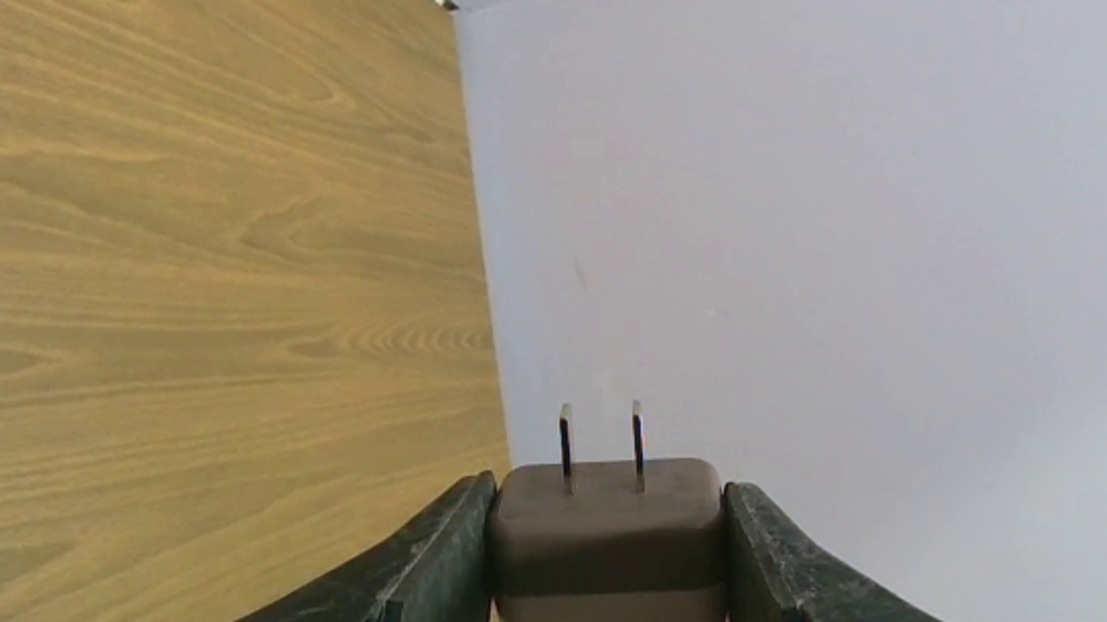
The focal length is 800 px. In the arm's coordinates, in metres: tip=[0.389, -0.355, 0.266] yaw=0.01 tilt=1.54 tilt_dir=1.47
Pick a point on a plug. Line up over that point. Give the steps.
Plug: at (607, 562)
Going straight down, the gripper lands at: (610, 496)
Offset right in the picture ~ -0.011 m
Offset up in the picture ~ -0.018 m
Picture right, in the arm's axes = (cos(yaw), sin(yaw)) = (cos(0.01), sin(0.01)) = (1.000, 0.010)
Picture up, in the arm's axes = (-sin(yaw), cos(yaw)) = (-0.010, 1.000)
Move = offset right * picture right + offset up * picture up = -0.011 * (1.000, 0.010) + (-0.018) * (-0.010, 1.000) = (-0.011, -0.018) m
New position = tip + move = (0.389, -0.355) + (-0.011, -0.018) = (0.378, -0.373) m
Length of the move = sqrt((-0.011)**2 + (-0.018)**2) = 0.021 m
Lined up before the move (within 0.02 m)? 0.021 >= 0.02, so no
